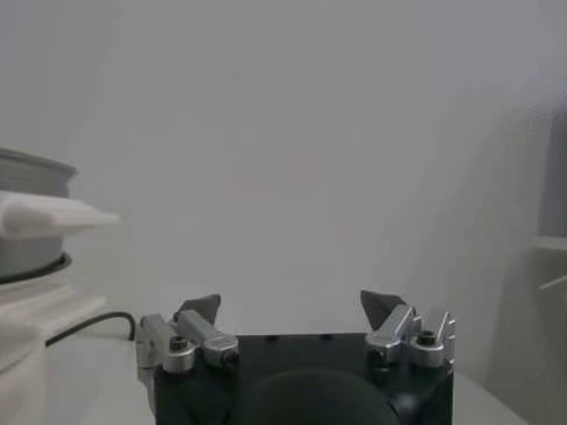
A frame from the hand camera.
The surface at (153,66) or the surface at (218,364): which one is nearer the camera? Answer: surface at (218,364)
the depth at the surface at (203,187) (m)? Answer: 0.578
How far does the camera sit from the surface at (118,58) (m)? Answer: 0.555
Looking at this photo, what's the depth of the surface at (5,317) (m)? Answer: 0.200
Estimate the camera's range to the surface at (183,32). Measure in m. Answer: 0.565
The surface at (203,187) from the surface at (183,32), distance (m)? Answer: 0.230
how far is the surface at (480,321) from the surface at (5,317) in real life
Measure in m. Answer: 0.680
